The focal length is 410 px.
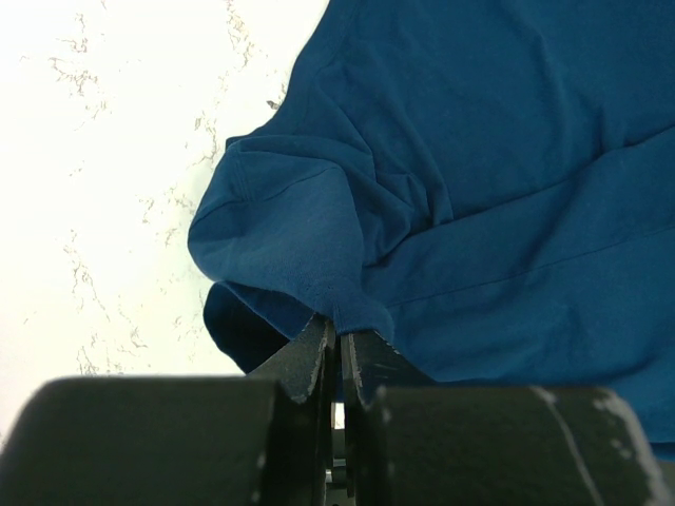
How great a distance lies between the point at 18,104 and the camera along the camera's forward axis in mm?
384

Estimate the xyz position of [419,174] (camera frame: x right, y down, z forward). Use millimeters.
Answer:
(61, -65, 336)

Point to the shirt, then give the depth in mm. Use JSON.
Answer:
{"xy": [475, 158], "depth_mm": 335}

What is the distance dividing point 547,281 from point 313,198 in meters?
0.19

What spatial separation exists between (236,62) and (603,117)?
12.20 inches

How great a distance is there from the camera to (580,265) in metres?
0.31

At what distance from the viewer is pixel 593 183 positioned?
1.018 feet

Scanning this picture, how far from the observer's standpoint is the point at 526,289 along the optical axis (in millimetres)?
314

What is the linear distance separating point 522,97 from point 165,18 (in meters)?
0.32

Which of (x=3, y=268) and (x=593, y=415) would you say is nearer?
(x=593, y=415)

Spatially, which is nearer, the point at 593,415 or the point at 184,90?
the point at 593,415

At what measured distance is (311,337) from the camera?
0.335 ft

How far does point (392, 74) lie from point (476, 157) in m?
0.10

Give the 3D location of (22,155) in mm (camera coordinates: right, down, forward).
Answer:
(-299, -93, 381)

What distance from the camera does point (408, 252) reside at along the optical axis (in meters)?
0.33

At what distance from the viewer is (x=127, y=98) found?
0.37 meters

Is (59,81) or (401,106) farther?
(59,81)

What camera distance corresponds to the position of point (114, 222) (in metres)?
0.37
